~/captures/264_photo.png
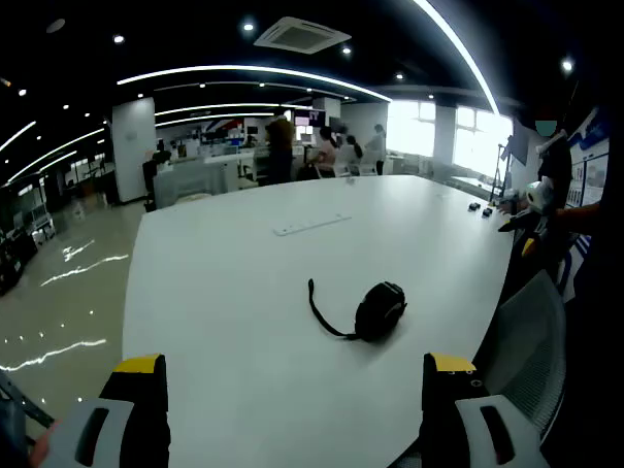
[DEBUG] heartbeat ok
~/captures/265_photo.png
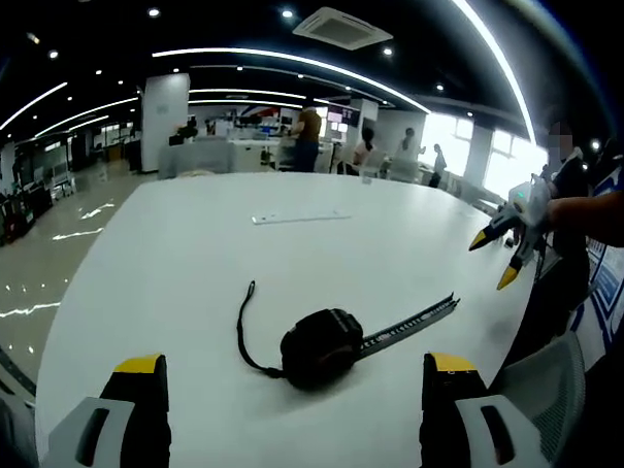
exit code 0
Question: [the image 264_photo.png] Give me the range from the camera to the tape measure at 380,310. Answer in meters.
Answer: 0.29 m

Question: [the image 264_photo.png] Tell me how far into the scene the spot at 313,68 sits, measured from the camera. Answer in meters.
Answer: 3.96 m

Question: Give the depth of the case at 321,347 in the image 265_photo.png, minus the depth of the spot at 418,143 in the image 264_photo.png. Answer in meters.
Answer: -4.80 m

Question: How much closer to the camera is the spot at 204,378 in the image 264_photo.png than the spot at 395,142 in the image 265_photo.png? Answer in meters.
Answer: 5.74 m

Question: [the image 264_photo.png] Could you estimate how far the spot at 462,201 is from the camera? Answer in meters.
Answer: 1.30 m

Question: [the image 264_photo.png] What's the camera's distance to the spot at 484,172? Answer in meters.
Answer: 3.70 m

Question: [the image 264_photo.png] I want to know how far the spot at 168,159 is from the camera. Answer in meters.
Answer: 2.87 m

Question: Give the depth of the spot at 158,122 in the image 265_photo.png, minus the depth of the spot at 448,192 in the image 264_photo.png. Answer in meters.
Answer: 2.44 m

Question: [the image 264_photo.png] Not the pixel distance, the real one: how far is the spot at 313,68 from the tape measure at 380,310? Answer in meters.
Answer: 5.36 m

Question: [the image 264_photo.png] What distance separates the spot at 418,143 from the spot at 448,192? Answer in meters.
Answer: 4.37 m

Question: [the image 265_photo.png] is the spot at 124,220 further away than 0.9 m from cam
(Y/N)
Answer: N

